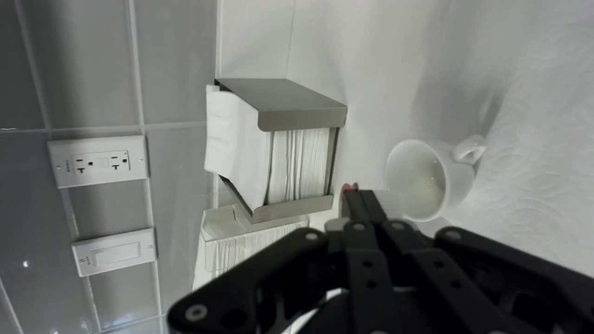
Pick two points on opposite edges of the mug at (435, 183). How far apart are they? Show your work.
Physical size ≈ 5.3 cm
Edge pixels: (433, 140), (438, 216)
Apparent size = √((438 − 433)² + (216 − 140)²) = 76 px
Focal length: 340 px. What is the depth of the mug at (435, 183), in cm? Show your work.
Distance = focal length × physical size ÷ apparent size = 340 × 5.3 ÷ 76 = 23.7 cm
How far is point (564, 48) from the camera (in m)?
0.200
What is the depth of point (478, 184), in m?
0.258
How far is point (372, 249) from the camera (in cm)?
10.6
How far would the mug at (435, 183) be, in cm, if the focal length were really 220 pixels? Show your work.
Distance = focal length × physical size ÷ apparent size = 220 × 5.3 ÷ 76 = 15.3 cm
